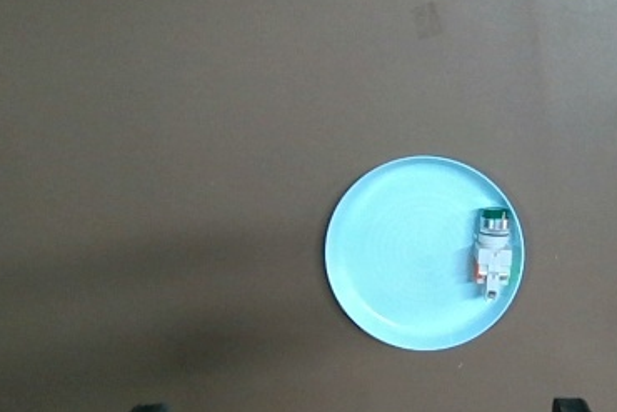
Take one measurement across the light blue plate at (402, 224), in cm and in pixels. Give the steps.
Actual span ≈ 18.3 cm
Edges: (424, 155), (424, 349)
Span in the image = 349 - 155 = 194 px
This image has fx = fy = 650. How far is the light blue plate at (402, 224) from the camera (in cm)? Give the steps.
Distance from the camera = focal length × actual span / span in the image = 650 × 18.3 / 194 = 61.3 cm
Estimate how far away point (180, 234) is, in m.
0.622
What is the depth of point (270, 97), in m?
0.604
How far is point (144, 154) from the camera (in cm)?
61.5
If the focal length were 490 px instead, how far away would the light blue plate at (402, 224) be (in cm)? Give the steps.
Distance from the camera = focal length × actual span / span in the image = 490 × 18.3 / 194 = 46.2 cm
